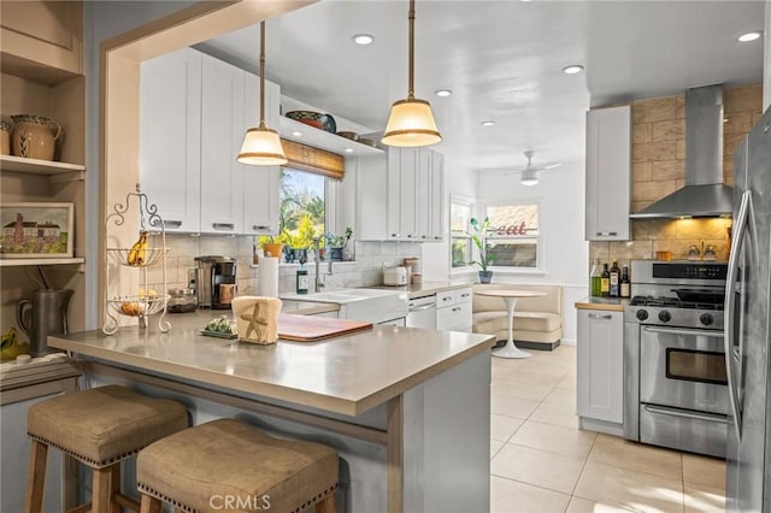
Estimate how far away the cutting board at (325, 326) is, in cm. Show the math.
Endpoints: (278, 318), (372, 326)
Real span ~ 39.7 cm
Apparent span = sqrt((372 - 278)**2 + (326 - 318)**2) = 94 px
Focal length ~ 490 px
Distance from the camera = focal length * real span / apparent span = 490 * 39.7 / 94 = 206.9 cm
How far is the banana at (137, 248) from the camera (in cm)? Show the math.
Endpoints: (146, 231), (129, 265)
Real span ~ 15.7 cm
Apparent span = sqrt((146 - 129)**2 + (265 - 231)**2) = 38 px
Distance from the camera = focal length * real span / apparent span = 490 * 15.7 / 38 = 202.4 cm
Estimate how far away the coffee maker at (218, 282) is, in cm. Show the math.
Endpoints: (215, 255), (215, 309)
Real span ~ 32.3 cm
Apparent span = 309 - 255 = 54 px
Distance from the camera = focal length * real span / apparent span = 490 * 32.3 / 54 = 293.1 cm
